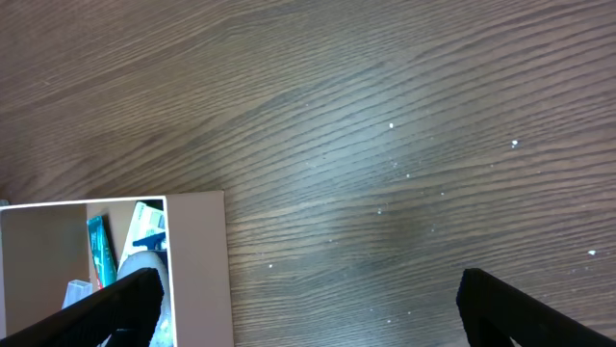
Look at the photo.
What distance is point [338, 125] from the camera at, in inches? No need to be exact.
13
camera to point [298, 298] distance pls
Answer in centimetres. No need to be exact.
33
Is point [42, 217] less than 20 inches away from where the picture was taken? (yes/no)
Yes
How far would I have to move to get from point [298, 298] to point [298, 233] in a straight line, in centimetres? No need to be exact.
7
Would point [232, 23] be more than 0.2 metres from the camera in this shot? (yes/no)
Yes
